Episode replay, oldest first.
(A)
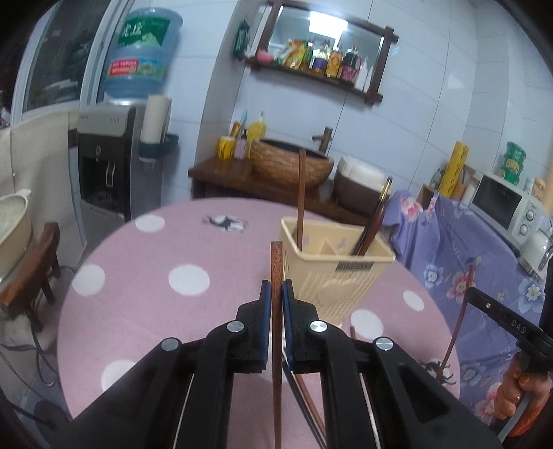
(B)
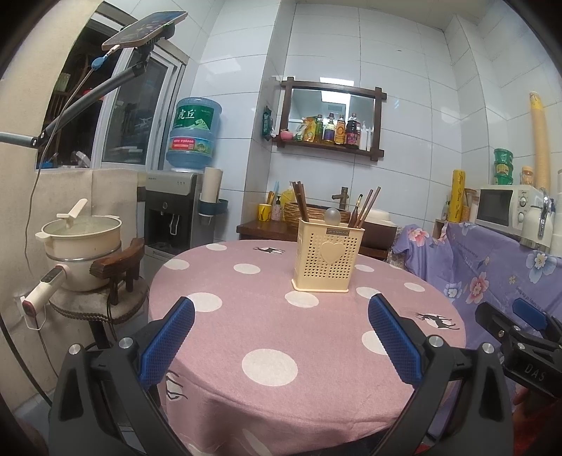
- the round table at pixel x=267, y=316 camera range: 358 mm
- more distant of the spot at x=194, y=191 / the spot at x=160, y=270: the spot at x=194, y=191
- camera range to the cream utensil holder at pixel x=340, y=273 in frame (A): 224 mm
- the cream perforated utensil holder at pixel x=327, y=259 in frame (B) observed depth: 462 mm
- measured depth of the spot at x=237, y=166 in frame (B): 1146 mm
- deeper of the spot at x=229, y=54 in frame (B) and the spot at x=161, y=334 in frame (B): the spot at x=229, y=54 in frame (B)
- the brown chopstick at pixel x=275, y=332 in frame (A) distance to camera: 117 mm
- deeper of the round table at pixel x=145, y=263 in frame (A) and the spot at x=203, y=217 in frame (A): the spot at x=203, y=217 in frame (A)
